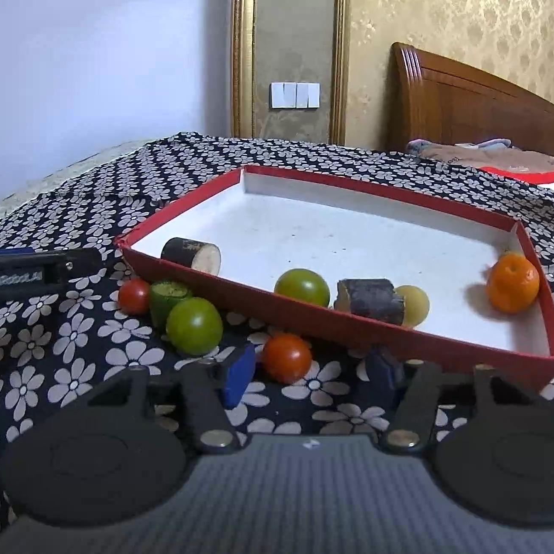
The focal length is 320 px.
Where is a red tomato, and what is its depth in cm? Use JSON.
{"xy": [286, 357], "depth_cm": 14.7}
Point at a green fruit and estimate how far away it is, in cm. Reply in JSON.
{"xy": [194, 325], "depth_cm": 16.5}
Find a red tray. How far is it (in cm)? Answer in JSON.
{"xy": [404, 338], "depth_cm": 15.7}
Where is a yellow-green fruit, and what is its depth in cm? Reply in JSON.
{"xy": [416, 303], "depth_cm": 18.6}
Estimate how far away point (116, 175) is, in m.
0.49
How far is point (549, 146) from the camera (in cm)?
155.9
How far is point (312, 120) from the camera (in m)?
1.03
